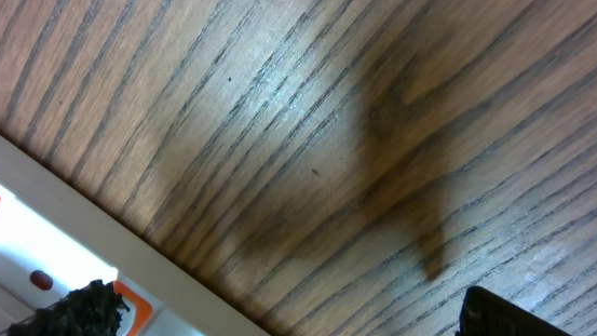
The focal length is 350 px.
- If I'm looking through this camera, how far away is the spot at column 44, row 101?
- 10.8 cm from the camera.
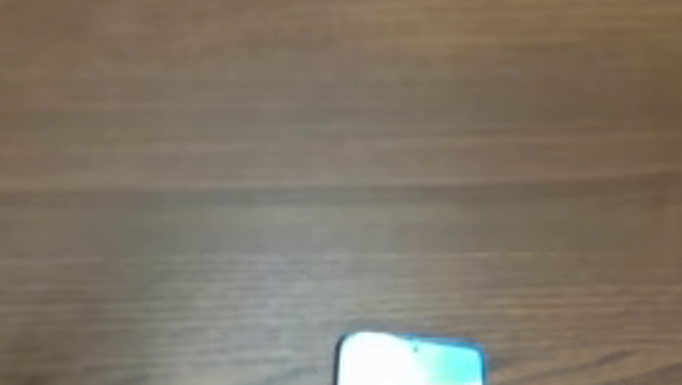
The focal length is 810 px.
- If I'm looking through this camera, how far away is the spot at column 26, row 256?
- 38.7 cm from the camera.
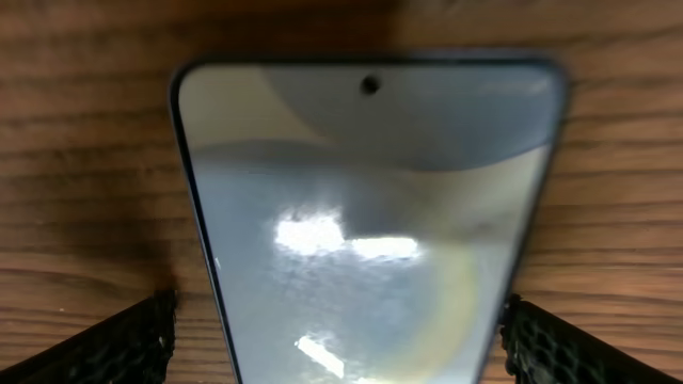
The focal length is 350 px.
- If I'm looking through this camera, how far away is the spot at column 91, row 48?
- 6.7 cm from the camera.
